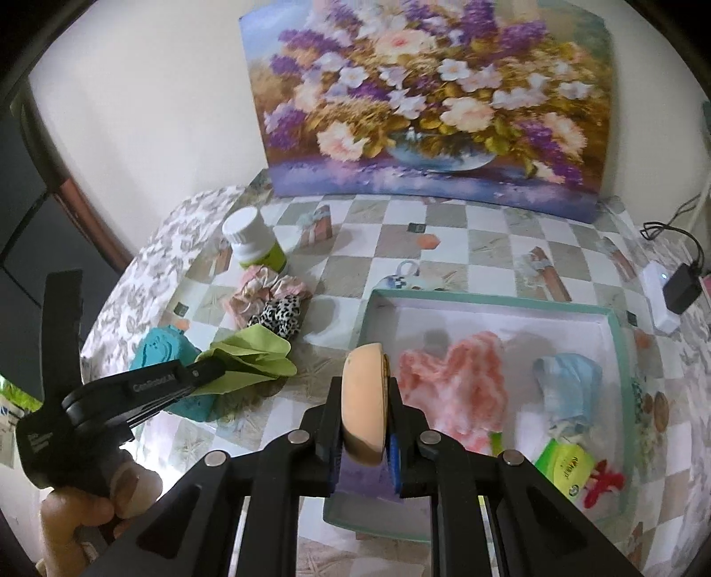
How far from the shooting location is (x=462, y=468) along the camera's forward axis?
0.207 ft

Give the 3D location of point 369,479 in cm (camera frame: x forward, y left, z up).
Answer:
(17.9, -0.7, -12.6)

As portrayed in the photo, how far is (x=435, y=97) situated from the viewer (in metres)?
0.29

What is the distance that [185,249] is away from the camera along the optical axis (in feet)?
1.51

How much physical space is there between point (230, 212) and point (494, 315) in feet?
1.56

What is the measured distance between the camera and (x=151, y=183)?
2.062 feet

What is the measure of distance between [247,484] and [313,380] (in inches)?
8.23

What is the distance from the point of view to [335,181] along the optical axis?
1.416ft

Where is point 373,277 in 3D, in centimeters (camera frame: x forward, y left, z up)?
(33.2, -1.7, 4.3)

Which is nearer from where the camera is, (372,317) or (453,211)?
(372,317)

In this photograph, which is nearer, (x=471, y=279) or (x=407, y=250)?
(x=471, y=279)

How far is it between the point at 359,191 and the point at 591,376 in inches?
16.85

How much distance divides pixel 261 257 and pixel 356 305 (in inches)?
5.01

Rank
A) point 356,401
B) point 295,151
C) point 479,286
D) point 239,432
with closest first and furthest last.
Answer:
point 356,401
point 239,432
point 479,286
point 295,151

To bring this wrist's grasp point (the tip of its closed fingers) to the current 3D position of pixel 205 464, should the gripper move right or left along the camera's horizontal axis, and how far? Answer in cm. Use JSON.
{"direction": "left", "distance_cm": 4.8}

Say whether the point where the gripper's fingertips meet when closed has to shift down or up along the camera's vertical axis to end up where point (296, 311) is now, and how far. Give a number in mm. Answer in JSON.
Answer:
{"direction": "up", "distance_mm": 38}

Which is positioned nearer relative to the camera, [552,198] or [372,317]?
[372,317]

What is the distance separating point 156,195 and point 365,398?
39.16 inches

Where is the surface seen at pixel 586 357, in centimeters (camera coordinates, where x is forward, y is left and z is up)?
(22.1, -24.9, -4.9)

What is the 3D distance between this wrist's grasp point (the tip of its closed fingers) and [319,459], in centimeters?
5.8

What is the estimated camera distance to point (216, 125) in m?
0.45

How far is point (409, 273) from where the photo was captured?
1.068 ft

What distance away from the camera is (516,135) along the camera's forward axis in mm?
287

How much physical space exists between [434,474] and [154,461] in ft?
1.18

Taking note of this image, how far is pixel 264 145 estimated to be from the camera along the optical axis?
16.00 inches

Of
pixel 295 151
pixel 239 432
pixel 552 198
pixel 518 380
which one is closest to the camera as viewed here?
pixel 518 380

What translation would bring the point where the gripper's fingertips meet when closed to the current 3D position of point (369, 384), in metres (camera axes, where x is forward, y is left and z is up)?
(-0.038, -0.002, 0.012)
